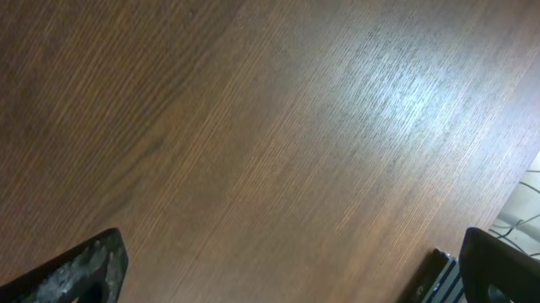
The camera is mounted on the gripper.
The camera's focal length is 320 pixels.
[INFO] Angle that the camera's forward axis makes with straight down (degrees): 23
